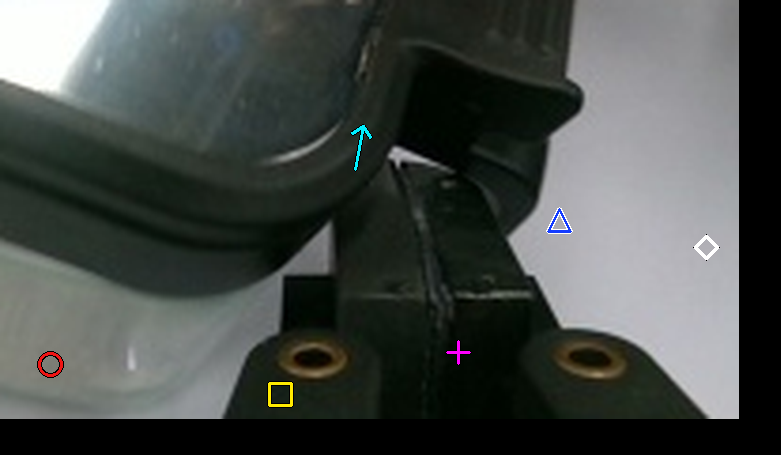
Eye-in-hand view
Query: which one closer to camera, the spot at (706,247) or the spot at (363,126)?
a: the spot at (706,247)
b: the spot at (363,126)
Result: b
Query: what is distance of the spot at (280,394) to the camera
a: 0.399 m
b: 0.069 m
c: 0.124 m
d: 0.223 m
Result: b
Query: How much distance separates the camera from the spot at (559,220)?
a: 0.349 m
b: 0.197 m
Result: b
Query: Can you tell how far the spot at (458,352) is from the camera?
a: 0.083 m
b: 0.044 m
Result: a
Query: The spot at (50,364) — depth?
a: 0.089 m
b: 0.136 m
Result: b
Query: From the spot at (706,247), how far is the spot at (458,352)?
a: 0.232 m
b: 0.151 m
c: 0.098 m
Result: b
